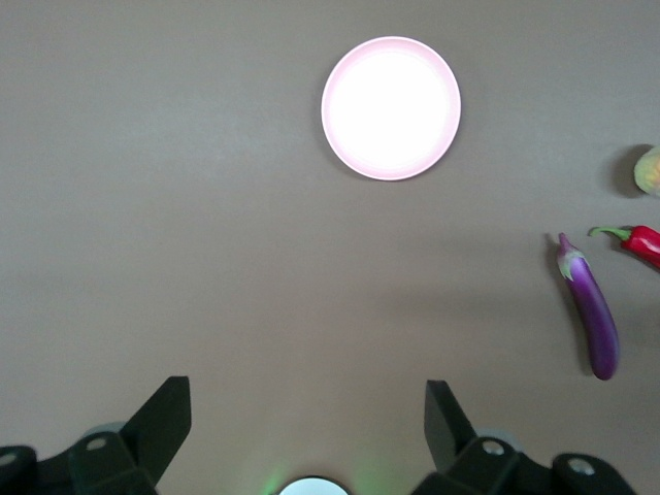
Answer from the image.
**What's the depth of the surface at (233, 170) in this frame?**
0.621 m

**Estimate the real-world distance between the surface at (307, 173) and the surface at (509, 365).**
0.453 m

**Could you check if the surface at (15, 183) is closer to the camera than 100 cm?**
yes

